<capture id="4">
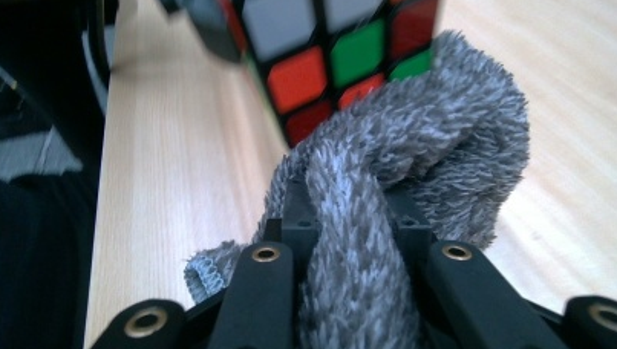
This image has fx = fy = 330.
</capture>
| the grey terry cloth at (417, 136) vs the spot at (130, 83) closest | The grey terry cloth at (417, 136). |
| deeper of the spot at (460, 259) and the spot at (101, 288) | The spot at (101, 288). |
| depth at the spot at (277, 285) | 0.061 m. |
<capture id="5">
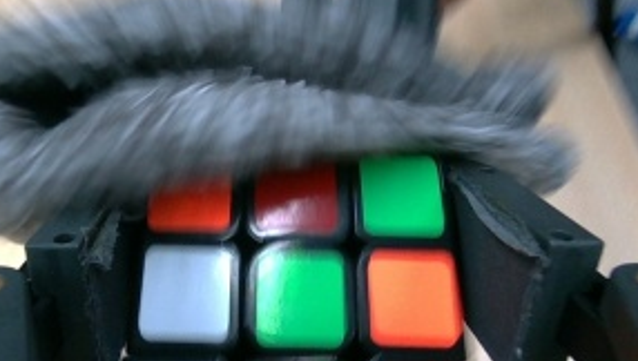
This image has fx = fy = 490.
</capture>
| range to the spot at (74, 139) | 0.078 m. |
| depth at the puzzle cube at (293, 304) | 0.081 m. |
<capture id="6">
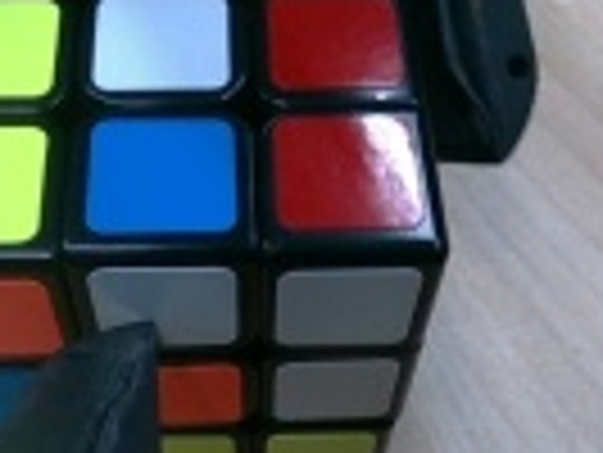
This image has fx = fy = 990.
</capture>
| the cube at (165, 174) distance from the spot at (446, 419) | 0.078 m. |
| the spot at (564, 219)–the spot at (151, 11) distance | 0.097 m. |
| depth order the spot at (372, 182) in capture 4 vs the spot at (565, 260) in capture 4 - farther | The spot at (565, 260) in capture 4. |
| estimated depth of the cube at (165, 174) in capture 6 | 0.085 m. |
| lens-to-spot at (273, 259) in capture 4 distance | 0.069 m. |
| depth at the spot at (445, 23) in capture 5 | 0.326 m. |
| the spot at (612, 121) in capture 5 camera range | 0.256 m. |
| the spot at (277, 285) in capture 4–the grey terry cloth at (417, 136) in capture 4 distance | 0.052 m. |
